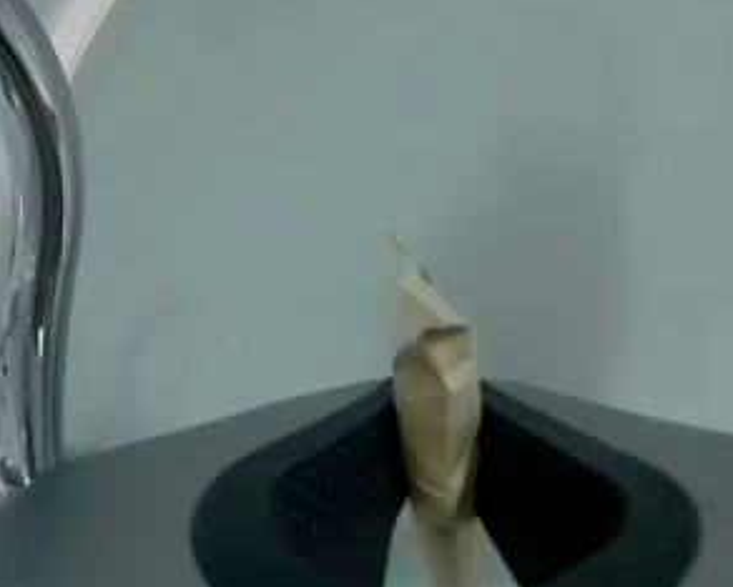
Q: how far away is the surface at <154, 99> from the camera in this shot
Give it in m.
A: 0.338 metres
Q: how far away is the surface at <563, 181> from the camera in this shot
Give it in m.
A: 0.374 metres
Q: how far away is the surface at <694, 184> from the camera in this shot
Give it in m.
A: 0.391 metres
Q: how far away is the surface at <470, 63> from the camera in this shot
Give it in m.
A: 0.356 metres
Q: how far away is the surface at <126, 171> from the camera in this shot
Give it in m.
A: 0.343 metres
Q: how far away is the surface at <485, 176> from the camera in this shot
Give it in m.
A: 0.367 metres
